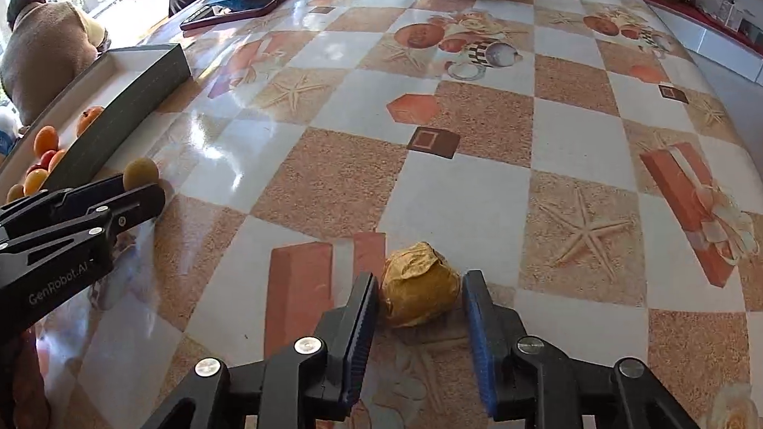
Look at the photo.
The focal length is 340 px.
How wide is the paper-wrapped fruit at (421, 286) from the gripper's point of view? Something like 2.6 cm.
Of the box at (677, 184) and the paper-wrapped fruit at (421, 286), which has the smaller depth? The nearer one is the paper-wrapped fruit.
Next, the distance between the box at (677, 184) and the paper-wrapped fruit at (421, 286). I get 16.2 cm.
